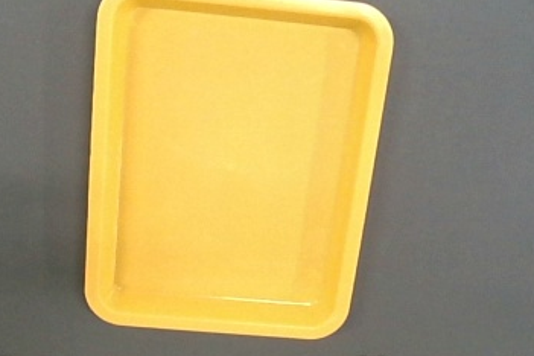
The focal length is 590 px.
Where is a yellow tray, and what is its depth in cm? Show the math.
Position in the image: (238, 104)
Opposite edges: (92, 148), (372, 176)
Span in the image = √((372 - 92)² + (176 - 148)²) = 281 px
True span ≈ 26.6 cm
Distance from the camera = focal length × true span / span in the image = 590 × 26.6 / 281 = 55.9 cm
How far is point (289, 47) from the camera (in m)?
0.55
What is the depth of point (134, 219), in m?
0.59
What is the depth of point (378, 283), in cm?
61.9
